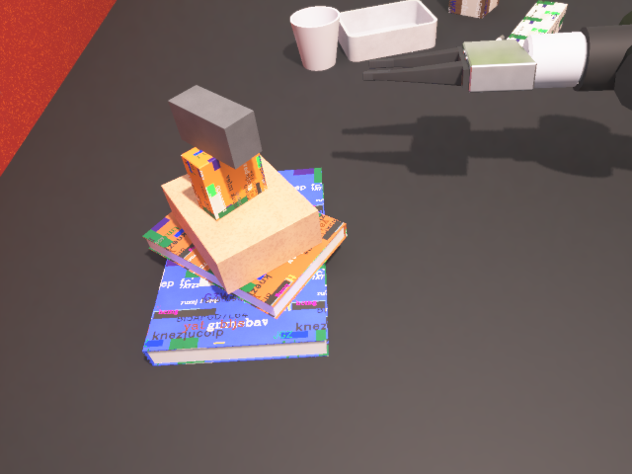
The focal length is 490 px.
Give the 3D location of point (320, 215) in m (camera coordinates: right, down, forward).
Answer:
(0.005, -0.022, 0.507)

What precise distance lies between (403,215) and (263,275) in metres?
0.192

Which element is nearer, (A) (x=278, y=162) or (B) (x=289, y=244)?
(B) (x=289, y=244)

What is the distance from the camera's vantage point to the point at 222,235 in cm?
43.7

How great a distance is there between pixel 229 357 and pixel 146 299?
12.5cm

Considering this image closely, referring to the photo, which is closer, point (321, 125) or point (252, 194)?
point (252, 194)

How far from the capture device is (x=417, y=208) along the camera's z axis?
56.7cm

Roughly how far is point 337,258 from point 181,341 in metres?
0.183

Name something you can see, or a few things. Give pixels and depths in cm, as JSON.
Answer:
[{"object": "cup", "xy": [318, 38], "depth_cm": 76.8}, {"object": "block", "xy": [216, 125], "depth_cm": 37.6}, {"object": "tray", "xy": [385, 22], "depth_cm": 89.4}, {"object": "box", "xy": [248, 229], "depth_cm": 43.9}]

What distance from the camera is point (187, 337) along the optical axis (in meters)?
0.442

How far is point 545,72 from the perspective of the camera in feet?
1.524

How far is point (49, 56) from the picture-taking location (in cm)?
84.6

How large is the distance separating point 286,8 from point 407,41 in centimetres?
32.7

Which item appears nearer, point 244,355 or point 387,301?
point 244,355

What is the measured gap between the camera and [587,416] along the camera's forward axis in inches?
15.23

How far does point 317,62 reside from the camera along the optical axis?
0.805m

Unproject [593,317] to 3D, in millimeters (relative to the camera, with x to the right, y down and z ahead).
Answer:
(255, 74, 447)

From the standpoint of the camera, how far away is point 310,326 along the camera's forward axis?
0.438 meters
